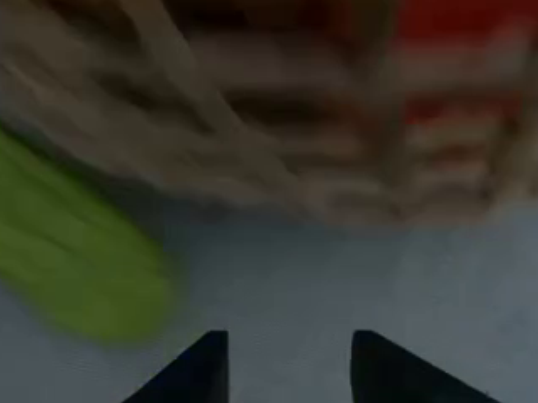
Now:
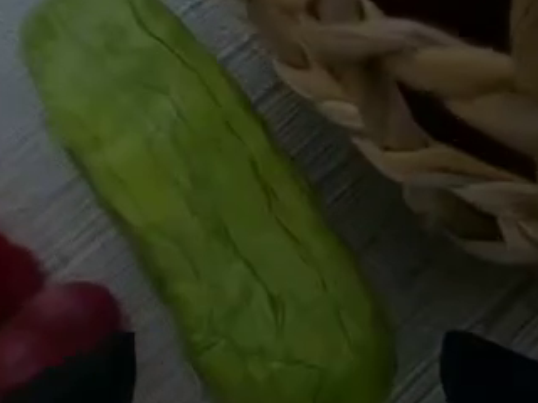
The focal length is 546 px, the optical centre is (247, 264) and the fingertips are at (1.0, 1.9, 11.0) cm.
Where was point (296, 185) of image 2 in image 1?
[64, 176]
